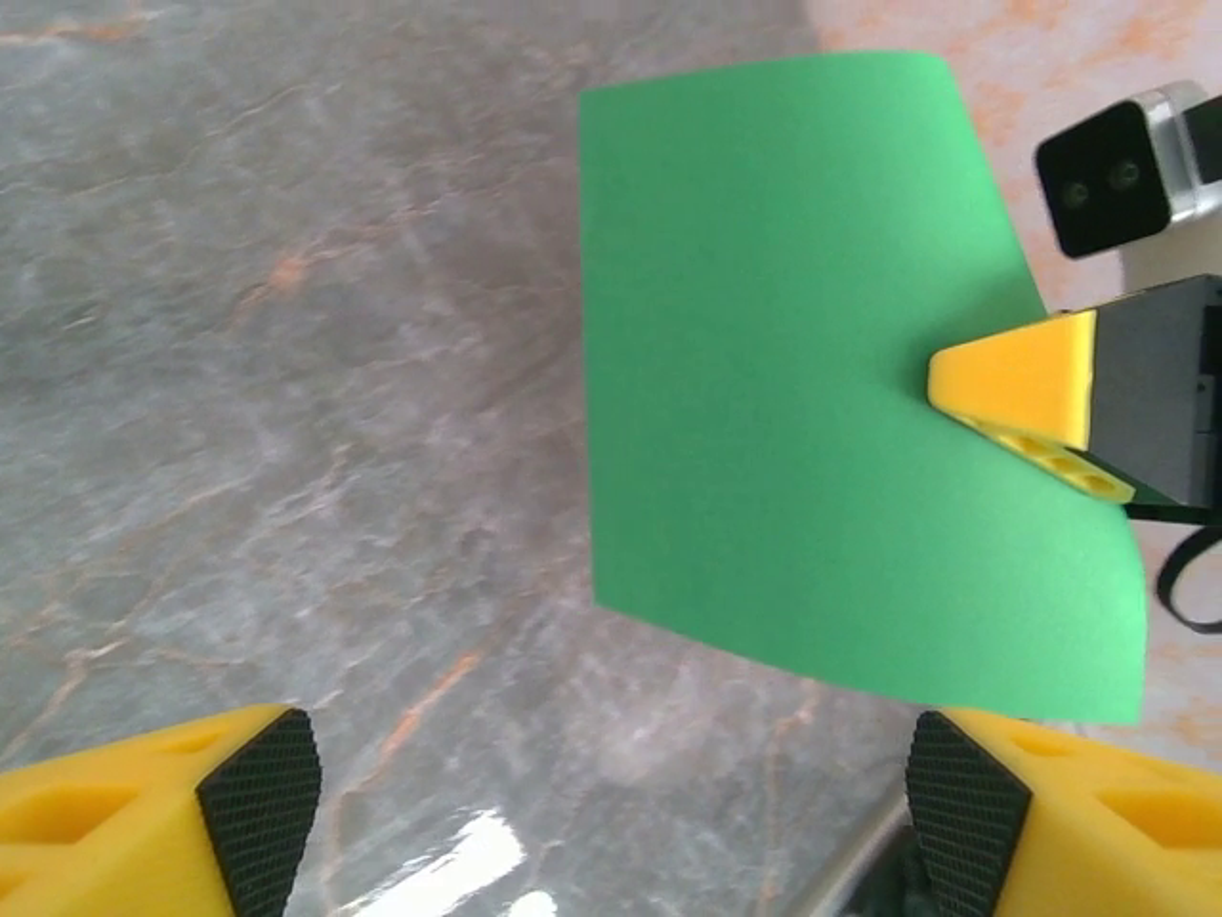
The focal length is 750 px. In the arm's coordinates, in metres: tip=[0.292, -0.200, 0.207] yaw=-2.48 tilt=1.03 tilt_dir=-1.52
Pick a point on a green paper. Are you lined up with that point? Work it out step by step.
Green paper: at (795, 224)
Going straight down, the gripper lands at: (178, 727)
Offset right in the image ≈ 0.094 m
Offset up in the image ≈ 0.134 m
Image right, in the arm's axes = (cos(yaw), sin(yaw)) = (cos(-2.48), sin(-2.48)) = (-0.789, -0.614)
Image up, in the arm's axes = (-sin(yaw), cos(yaw)) = (0.614, -0.789)
Move = offset right * image right + offset up * image up = 0.094 * (-0.789, -0.614) + 0.134 * (0.614, -0.789) = (0.008, -0.163) m
Target = tip + move = (0.292, -0.200) + (0.008, -0.163) = (0.300, -0.363) m
Distance to move = sqrt(0.008^2 + (-0.163)^2) = 0.163 m
Lined up (within 0.02 m)? 0.163 >= 0.02, so no
